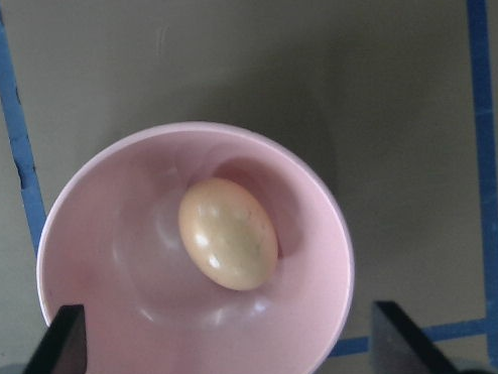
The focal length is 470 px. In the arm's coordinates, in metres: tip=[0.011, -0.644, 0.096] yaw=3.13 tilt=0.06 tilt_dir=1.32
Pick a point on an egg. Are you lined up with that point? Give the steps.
Egg: pixel (228, 234)
Spot straight below the gripper: (217, 253)
Gap right in the image ≈ 0.006 m
Gap up in the image ≈ 0.009 m
Image right, in the arm's axes = (cos(yaw), sin(yaw)) = (cos(3.13), sin(3.13)) = (-1.000, 0.012)
Image up, in the arm's axes = (-sin(yaw), cos(yaw)) = (-0.012, -1.000)
Move = gap right × image right + gap up × image up = 0.006 × (-1.000, 0.012) + 0.009 × (-0.012, -1.000) = (-0.006, -0.009) m
Target = tip + move = (0.011, -0.644) + (-0.006, -0.009) = (0.005, -0.653) m
Distance to move = √((-0.006)² + (-0.009)²) = 0.011 m
Lined up (within 0.02 m)? 0.011 < 0.02, so yes
